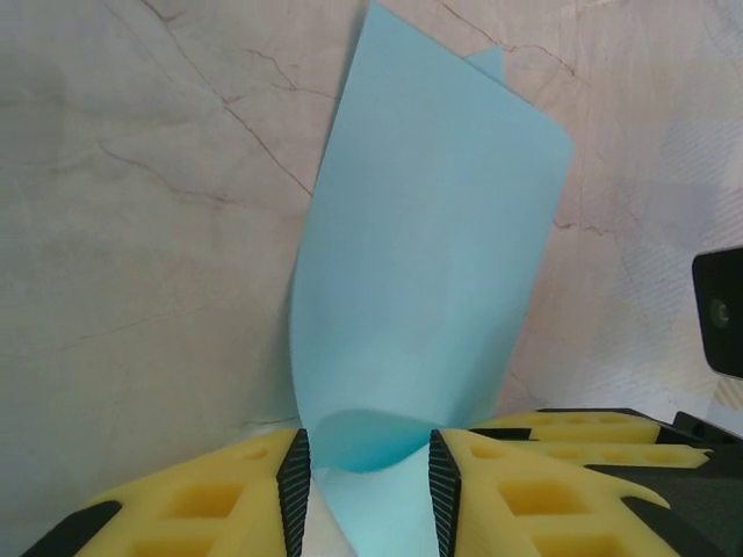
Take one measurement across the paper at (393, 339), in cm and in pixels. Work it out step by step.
True size ≈ 13.1 cm
Edges: (339, 523), (476, 58)
Size in the image = sqrt((476 - 339)^2 + (523 - 58)^2) = 485 px
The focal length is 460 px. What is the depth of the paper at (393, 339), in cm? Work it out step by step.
Depth = focal length * true size / size in the image = 460 * 13.1 / 485 = 12.4 cm
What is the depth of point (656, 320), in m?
0.279
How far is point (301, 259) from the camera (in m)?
0.097
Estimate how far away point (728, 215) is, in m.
0.335
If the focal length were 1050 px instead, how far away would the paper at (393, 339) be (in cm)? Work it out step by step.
Depth = focal length * true size / size in the image = 1050 * 13.1 / 485 = 28.4 cm
